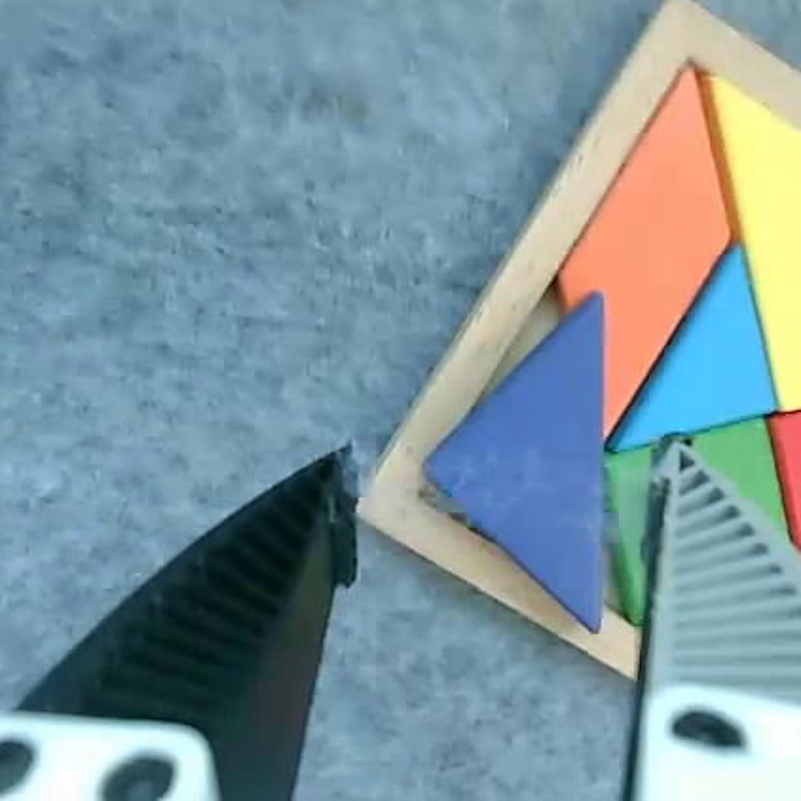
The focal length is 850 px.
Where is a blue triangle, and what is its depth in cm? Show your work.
Location: (517, 464)
Edges: (426, 463), (600, 463)
Size in pixels = 600 - 426 = 174 px
Physical size ~ 3.4 cm
Distance from the camera = focal length * physical size / size in pixels = 850 * 3.4 / 174 = 16.6 cm
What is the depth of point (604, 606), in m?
0.179
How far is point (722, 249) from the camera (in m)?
0.169
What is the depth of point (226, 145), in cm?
17.2
